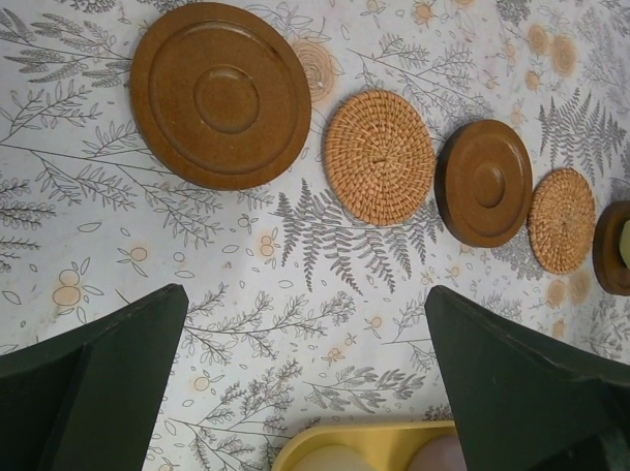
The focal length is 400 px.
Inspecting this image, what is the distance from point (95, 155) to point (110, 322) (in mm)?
149

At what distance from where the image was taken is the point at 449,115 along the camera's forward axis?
1.094 feet

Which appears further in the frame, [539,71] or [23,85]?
[539,71]

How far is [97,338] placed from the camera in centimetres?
9.2

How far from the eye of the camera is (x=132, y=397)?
10.6 cm

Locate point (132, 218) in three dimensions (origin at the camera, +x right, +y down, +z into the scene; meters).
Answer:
(-0.103, -0.010, 0.228)

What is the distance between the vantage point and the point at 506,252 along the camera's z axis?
37.1cm

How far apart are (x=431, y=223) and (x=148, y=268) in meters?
0.217

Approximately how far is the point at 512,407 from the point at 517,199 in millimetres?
314

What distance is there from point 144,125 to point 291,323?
6.04 inches

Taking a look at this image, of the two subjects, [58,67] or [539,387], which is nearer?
[539,387]

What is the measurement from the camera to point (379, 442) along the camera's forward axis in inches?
12.12

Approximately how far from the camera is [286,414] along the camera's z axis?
0.275 metres

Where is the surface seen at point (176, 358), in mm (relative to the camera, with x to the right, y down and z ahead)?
(-84, 75, 241)

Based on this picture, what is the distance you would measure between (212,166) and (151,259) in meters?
0.065

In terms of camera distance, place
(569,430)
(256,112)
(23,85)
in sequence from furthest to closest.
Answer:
(256,112) > (23,85) > (569,430)

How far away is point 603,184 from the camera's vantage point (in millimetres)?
440

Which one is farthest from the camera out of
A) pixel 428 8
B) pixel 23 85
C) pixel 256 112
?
pixel 428 8

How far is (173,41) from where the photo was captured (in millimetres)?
224

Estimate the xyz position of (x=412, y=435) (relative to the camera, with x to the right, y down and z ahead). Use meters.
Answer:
(0.079, 0.162, 0.321)

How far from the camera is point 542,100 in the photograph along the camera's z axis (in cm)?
38.7

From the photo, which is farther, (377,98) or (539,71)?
(539,71)

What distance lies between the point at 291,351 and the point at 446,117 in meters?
0.224
